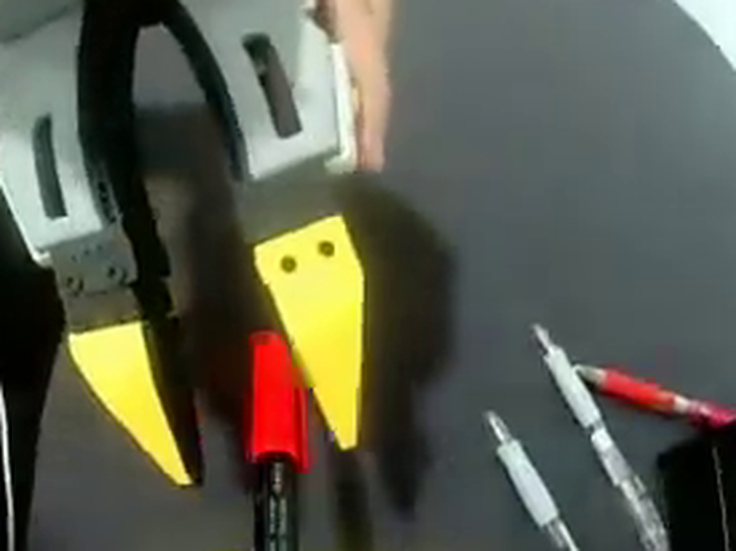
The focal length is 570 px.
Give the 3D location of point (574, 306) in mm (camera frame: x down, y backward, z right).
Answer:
(16, -301, 115)

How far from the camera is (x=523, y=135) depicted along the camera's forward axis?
37.9cm

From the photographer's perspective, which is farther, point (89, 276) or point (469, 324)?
point (469, 324)

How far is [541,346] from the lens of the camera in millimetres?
280

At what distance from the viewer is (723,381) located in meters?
0.302

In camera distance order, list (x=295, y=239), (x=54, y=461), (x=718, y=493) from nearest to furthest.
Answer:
(x=295, y=239)
(x=54, y=461)
(x=718, y=493)

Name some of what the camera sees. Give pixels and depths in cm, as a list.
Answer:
- desk [560,119]: 40.5 cm
- red pen [654,397]: 27.0 cm

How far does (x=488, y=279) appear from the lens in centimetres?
29.6

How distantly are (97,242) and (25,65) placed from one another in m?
0.051

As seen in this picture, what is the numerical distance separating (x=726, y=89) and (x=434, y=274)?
0.545m

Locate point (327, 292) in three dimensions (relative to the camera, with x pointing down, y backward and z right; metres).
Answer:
(0.004, -0.128, -0.009)

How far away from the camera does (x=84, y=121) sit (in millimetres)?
123

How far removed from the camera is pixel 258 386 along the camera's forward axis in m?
0.154

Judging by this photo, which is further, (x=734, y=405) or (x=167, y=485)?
(x=734, y=405)

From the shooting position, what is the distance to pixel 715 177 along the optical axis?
432mm

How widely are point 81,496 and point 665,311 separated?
1.085ft

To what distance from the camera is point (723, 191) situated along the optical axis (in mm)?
424

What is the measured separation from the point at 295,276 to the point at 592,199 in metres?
0.291
